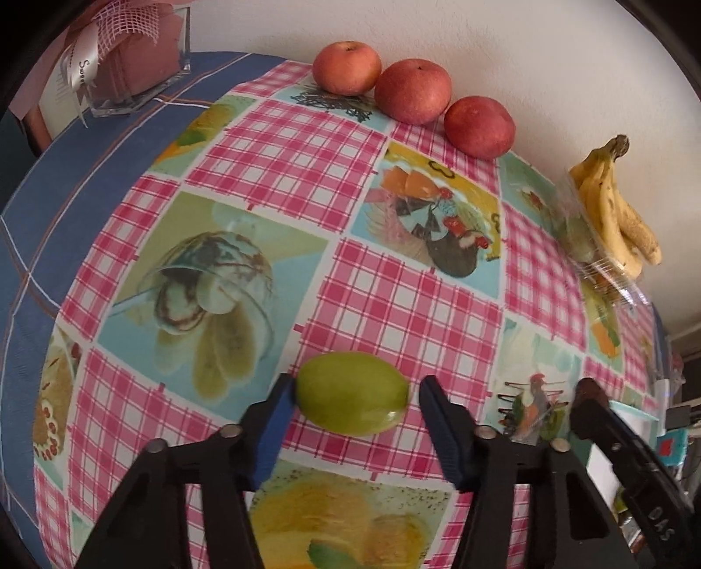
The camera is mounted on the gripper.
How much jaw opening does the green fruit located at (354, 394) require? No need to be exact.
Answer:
Approx. 5 cm.
